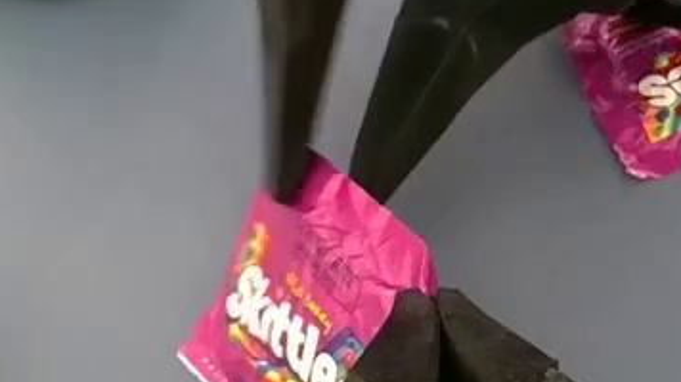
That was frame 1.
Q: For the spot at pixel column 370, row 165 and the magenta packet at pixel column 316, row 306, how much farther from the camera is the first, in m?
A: Approximately 0.024 m.
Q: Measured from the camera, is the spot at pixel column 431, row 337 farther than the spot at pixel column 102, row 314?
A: Nope.
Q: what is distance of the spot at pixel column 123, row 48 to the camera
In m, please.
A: Approximately 0.247 m.
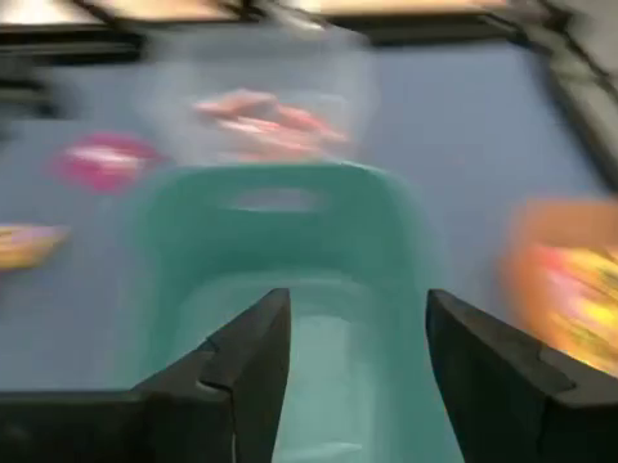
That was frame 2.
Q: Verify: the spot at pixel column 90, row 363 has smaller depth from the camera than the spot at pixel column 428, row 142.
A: Yep.
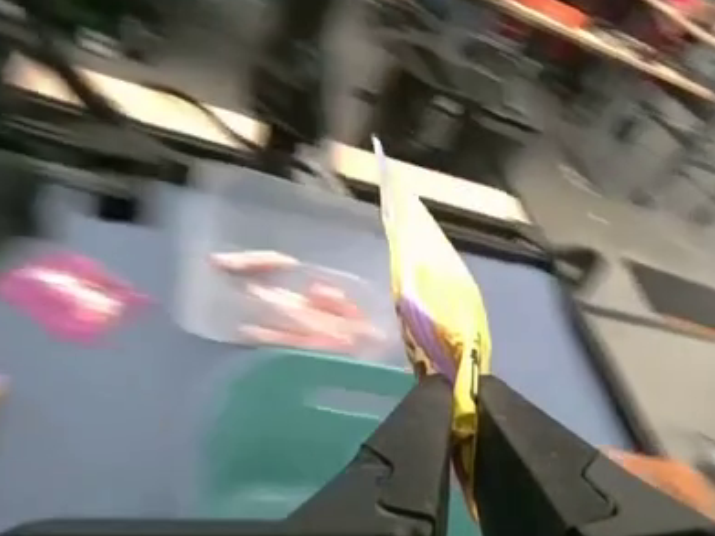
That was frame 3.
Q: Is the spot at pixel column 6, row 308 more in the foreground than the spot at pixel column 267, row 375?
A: Nope.
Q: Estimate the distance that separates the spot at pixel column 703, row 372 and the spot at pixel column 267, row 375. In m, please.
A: Approximately 2.510 m.
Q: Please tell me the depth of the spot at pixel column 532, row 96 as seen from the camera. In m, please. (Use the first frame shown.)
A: Approximately 0.207 m.
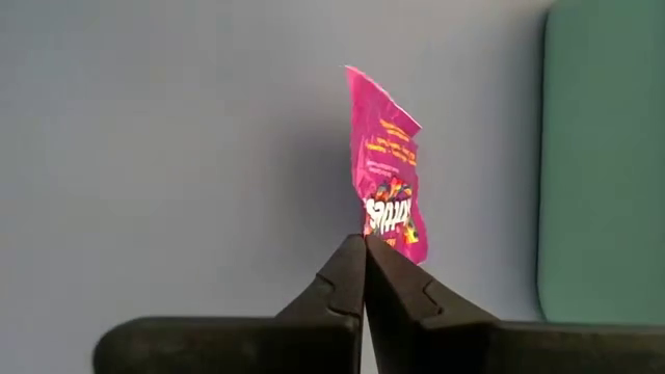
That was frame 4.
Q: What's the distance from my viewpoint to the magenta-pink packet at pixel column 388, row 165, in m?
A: Approximately 0.115 m.
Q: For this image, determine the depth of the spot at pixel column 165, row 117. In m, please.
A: Approximately 0.131 m.
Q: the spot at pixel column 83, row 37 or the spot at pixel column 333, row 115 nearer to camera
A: The spot at pixel column 83, row 37.
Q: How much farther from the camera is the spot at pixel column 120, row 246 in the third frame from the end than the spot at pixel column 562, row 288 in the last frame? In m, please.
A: 0.195 m.
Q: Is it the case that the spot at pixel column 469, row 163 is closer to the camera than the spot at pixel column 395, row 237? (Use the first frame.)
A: Nope.
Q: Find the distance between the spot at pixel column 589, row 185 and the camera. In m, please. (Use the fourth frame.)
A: Approximately 0.177 m.
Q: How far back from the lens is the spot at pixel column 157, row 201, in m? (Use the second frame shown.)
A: Approximately 0.270 m.
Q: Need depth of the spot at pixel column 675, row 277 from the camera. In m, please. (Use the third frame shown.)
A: Approximately 2.882 m.
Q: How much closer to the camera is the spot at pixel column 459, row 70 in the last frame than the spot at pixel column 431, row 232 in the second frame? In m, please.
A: 0.192 m.
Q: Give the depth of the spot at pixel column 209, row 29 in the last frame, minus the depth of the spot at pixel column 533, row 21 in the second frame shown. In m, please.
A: -0.402 m.
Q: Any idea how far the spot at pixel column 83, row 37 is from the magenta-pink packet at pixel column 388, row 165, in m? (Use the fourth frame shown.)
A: Approximately 0.120 m.
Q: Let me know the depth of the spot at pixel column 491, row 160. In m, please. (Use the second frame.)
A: Approximately 0.435 m.
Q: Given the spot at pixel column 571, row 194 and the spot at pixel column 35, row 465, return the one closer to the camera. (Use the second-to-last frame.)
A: The spot at pixel column 35, row 465.
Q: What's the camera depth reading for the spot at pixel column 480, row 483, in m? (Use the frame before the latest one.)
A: Approximately 0.092 m.
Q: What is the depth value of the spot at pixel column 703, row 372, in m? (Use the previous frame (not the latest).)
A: Approximately 2.322 m.
